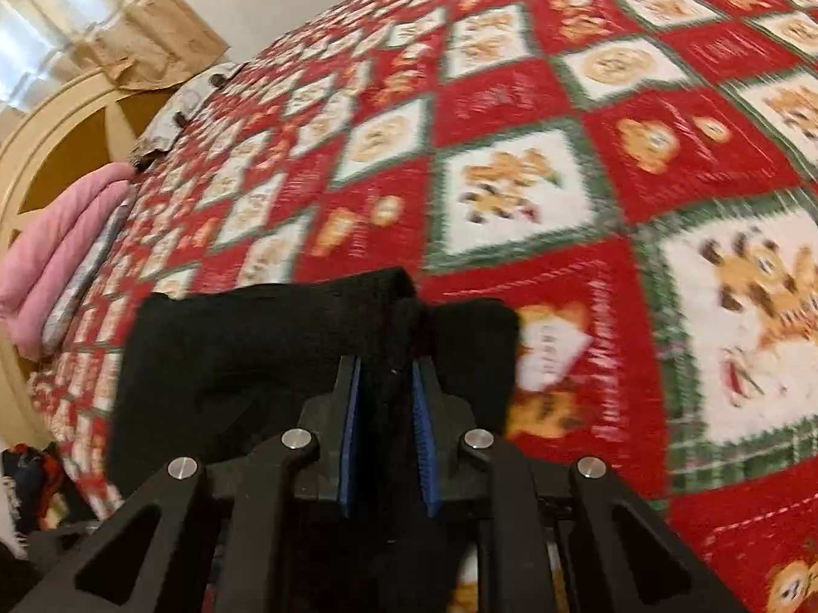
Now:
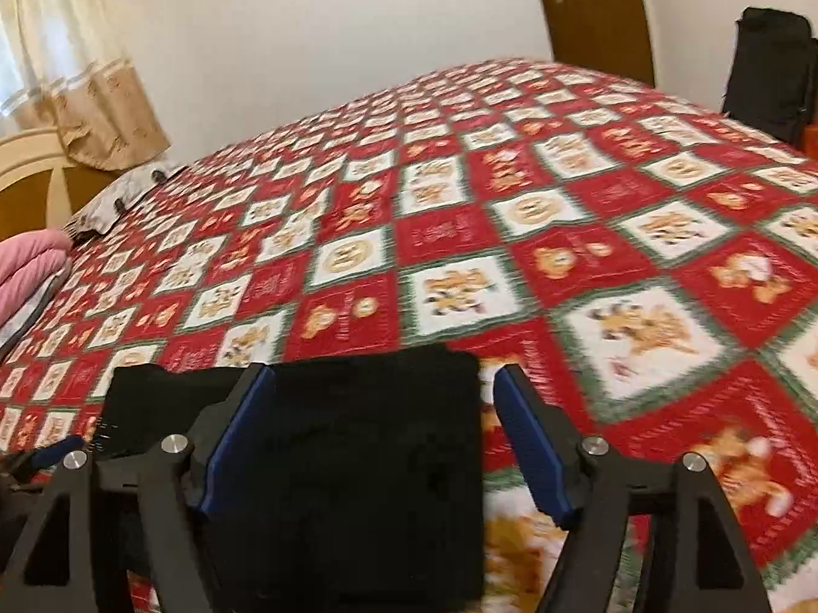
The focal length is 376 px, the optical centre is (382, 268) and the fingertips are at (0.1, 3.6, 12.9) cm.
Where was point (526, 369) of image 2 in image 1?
[588, 336]
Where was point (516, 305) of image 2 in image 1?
[587, 212]
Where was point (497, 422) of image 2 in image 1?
[530, 423]
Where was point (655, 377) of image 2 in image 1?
[783, 406]
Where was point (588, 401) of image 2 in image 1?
[675, 432]
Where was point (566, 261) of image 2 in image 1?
[665, 143]
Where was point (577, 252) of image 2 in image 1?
[681, 129]
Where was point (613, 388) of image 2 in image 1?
[716, 417]
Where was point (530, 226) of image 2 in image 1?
[612, 86]
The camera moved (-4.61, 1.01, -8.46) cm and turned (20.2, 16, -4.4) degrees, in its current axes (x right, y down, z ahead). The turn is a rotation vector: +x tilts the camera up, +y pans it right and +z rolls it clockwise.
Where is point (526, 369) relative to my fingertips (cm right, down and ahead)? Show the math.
Same point in image 1: (588, 336)
Lens distortion: noticeable, but triangulation still works here
Without the rotation = (588, 336) rotated by (-20.2, -16, 4.4) degrees = (473, 486)
Shift in y = 486 − 369 = 117 px
Pixels from centre = 486 − 268 = 218 px
Depth = (focal length × move down − pixels from centre × move ahead) / shift = (376 × 1.01 − 218 × (-8.46)) / 117 = (379.76 − (-1844.28)) / 117 = 2224.04 / 117 = 19.0 cm
Right of the camera ≈ 7.9 cm
Down from the camera ≈ 5.5 cm
Offset = (right, down, depth) − fingertips = (7.9, 5.5, 19.0) − (0.1, 3.6, 12.9) = (7.8, 1.9, 6.1) cm
Would the fingertips close on that exact spot? no
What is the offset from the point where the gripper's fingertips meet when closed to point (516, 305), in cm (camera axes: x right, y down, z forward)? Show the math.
Same point in image 1: (587, 212)
Lens distortion: too large to triangulate
Depth ≈ 24.0 cm
Right of the camera ≈ 9.0 cm
Down from the camera ≈ 2.5 cm
Offset = (right, down, depth) − fingertips = (9.0, 2.5, 24.0) − (0.1, 3.6, 12.9) = (8.9, -1.1, 11.1) cm
Would the fingertips close on that exact spot? no
